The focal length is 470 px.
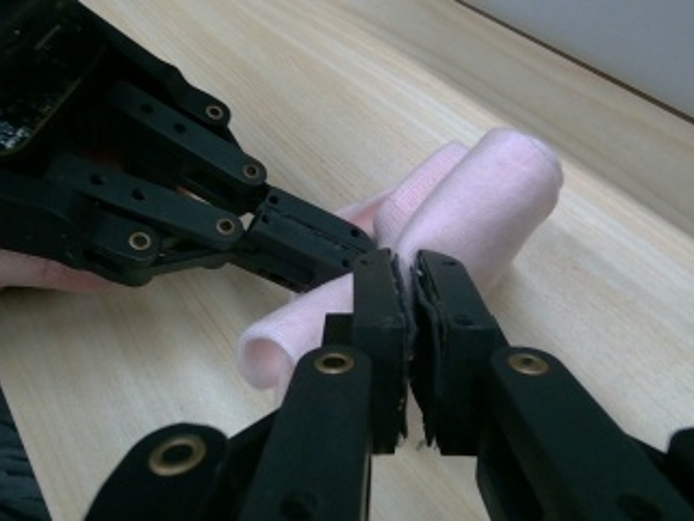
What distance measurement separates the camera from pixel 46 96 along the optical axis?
0.122 m

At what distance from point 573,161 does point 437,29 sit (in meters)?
0.096

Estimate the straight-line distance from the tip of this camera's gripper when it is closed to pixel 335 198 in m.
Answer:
0.091

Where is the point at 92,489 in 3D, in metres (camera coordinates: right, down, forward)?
(-0.087, 0.079, 0.163)

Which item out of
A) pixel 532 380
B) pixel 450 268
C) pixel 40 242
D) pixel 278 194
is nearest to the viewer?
pixel 532 380

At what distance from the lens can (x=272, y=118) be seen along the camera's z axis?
22.0cm

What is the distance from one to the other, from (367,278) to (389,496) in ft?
0.288

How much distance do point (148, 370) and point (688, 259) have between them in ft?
0.638

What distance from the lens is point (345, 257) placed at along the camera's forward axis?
145 mm

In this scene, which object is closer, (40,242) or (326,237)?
(40,242)

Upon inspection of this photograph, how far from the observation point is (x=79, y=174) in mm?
122

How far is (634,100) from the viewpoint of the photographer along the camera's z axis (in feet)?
0.598

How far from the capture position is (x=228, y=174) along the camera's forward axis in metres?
0.140

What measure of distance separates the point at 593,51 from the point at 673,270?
0.094 meters

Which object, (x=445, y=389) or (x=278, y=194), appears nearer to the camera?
(x=445, y=389)

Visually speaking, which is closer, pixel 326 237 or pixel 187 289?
pixel 326 237

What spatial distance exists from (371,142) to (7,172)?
13.1cm

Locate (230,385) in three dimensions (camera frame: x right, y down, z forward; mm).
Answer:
(-41, 44, 168)

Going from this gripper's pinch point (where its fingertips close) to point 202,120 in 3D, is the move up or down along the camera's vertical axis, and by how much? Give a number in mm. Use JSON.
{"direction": "up", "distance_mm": 52}

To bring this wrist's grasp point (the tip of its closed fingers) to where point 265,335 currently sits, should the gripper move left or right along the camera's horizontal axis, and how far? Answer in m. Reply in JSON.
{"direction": "left", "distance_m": 0.030}

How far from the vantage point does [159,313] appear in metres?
0.187

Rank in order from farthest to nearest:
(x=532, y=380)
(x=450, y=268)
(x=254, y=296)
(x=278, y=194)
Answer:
(x=254, y=296) > (x=278, y=194) > (x=450, y=268) > (x=532, y=380)

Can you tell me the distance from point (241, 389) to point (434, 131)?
12.8 centimetres

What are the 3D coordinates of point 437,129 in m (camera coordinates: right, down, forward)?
(0.038, -0.055, 0.198)

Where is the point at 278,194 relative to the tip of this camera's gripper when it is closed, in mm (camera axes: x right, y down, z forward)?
(-34, -29, 36)

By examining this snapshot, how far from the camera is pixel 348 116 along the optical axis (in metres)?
0.212

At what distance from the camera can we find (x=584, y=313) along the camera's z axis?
0.153 metres
